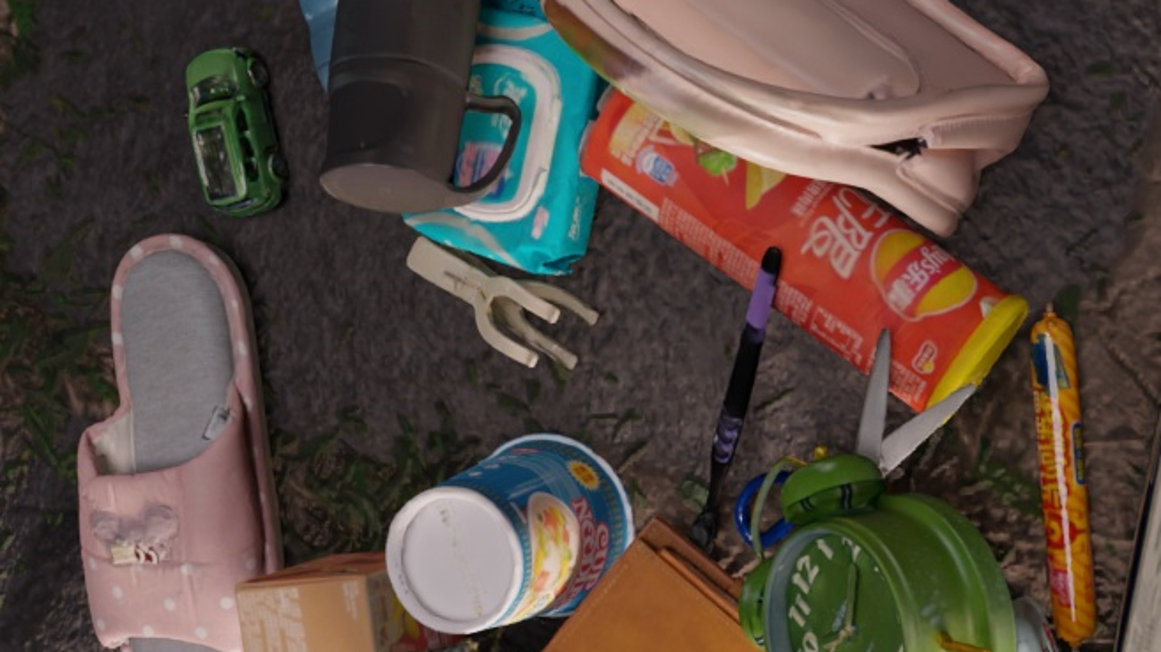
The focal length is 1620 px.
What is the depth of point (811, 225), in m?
0.724
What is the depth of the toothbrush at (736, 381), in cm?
77.2
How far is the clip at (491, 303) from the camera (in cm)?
81.5
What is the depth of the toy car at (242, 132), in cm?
87.3
